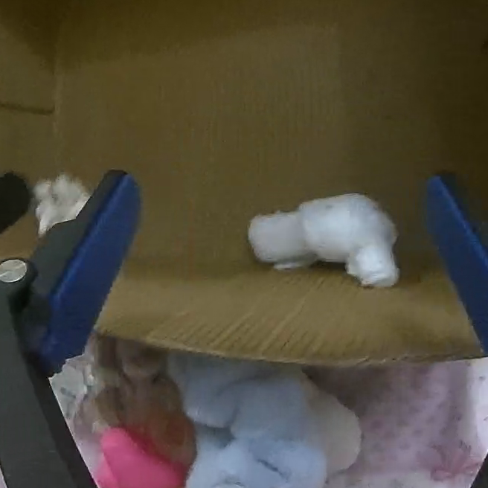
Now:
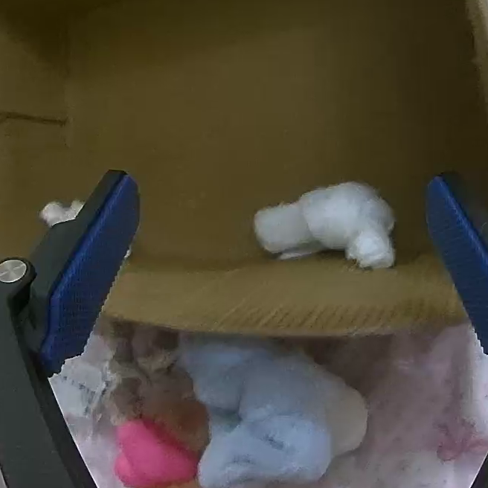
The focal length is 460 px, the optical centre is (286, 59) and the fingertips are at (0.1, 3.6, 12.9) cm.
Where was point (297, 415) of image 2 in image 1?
[291, 438]
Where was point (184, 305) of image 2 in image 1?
[177, 319]
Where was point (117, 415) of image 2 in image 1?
[100, 421]
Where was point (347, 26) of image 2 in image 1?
[358, 25]
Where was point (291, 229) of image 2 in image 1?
[288, 239]
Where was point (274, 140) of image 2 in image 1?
[273, 143]
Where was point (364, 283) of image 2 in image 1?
[365, 303]
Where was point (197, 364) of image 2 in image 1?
[187, 377]
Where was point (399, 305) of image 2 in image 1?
[399, 328]
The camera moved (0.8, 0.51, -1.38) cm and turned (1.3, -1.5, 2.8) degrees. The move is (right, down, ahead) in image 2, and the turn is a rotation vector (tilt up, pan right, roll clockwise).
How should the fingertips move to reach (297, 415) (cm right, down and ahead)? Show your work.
In image 1: (291, 438)
Lens distortion: too large to triangulate
Depth by eye: about 13.6 cm
Right of the camera: about 0.4 cm
Down from the camera: about 13.5 cm
From the fingertips = (right, down, depth) - fingertips = (0.4, 13.5, 13.6) - (0.1, 3.6, 12.9) = (0.3, 9.9, 0.7) cm
Would closing now pinch that exact spot? no
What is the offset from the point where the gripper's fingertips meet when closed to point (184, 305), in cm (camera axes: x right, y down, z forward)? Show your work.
In image 1: (177, 319)
Lens distortion: too large to triangulate
Depth by eye: about 16.0 cm
Right of the camera: about -4.0 cm
Down from the camera: about 9.7 cm
From the fingertips = (right, down, depth) - fingertips = (-4.0, 9.7, 16.0) - (0.1, 3.6, 12.9) = (-4.1, 6.1, 3.1) cm
Would closing now pinch that exact spot? no
